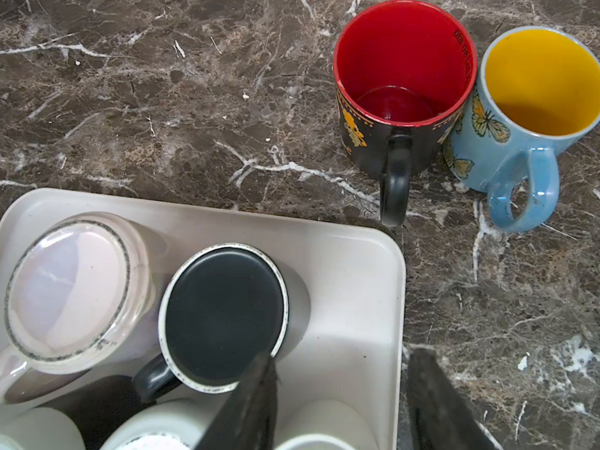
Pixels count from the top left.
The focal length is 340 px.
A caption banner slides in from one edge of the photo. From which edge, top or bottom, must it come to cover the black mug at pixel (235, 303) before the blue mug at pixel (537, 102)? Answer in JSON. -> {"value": "bottom"}
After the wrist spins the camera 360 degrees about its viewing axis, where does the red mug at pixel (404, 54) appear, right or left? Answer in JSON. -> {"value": "right"}
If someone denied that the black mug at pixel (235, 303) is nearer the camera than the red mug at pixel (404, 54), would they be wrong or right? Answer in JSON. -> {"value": "wrong"}
